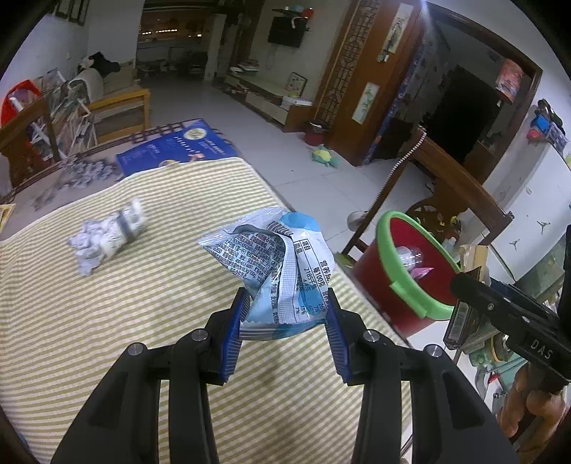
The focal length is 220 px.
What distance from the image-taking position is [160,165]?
386 mm

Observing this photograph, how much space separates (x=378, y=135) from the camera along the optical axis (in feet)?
6.80

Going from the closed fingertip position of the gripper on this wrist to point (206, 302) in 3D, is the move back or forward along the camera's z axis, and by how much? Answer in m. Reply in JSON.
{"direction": "forward", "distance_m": 0.128}

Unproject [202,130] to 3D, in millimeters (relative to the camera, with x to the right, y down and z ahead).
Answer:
(-222, -291, 499)

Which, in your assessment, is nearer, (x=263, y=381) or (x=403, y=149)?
(x=263, y=381)

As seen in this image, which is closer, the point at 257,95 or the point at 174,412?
the point at 174,412

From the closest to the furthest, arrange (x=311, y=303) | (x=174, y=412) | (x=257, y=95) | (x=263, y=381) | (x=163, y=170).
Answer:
1. (x=174, y=412)
2. (x=311, y=303)
3. (x=263, y=381)
4. (x=163, y=170)
5. (x=257, y=95)

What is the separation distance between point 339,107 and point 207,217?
2330 millimetres

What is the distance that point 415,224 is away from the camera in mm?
437

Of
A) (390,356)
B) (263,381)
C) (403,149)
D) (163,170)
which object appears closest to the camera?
(390,356)

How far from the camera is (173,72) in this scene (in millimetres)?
3621

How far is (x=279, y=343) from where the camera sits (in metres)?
0.25

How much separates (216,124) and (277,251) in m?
2.56

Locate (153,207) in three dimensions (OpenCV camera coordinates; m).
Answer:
(-0.225, -0.056, 0.324)

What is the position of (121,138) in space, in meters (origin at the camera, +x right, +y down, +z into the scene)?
(-0.469, -0.291, 0.442)

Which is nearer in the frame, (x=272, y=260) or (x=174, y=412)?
(x=174, y=412)

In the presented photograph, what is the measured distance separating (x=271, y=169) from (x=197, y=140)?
138.3 cm

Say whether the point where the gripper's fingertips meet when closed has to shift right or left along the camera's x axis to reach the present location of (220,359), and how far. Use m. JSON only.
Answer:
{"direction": "left", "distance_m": 0.023}

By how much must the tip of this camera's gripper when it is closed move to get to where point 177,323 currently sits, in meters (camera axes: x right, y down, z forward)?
(-0.131, 0.066, 0.100)

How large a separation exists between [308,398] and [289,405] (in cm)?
2.6

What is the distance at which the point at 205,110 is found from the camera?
2395 mm

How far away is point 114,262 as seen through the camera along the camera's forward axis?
247mm

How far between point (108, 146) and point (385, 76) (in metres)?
2.25

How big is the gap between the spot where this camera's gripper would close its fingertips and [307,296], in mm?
26

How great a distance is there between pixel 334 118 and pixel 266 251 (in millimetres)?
2517

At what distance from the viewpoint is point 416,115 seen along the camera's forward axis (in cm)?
235.3

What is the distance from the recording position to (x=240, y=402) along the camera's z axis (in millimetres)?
192
